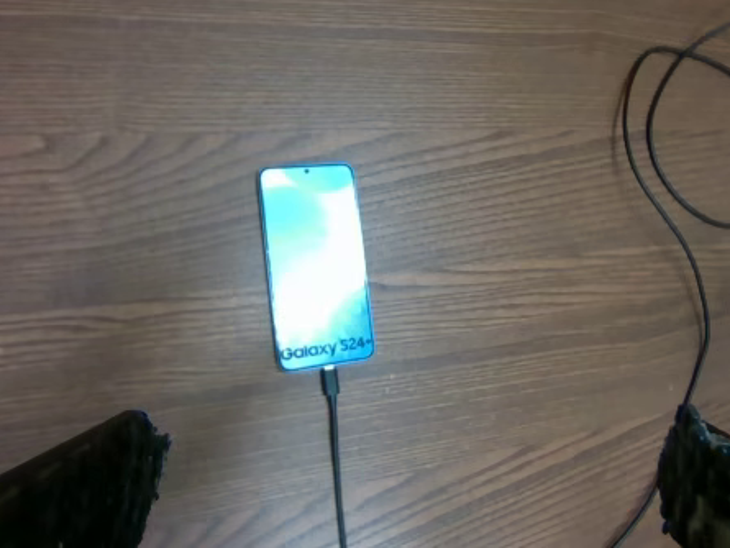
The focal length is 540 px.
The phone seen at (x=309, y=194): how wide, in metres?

Maybe 0.074 m.

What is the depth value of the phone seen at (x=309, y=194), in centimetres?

41.6 cm or so.

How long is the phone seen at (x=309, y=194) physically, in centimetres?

Roughly 15.5 cm at its longest.

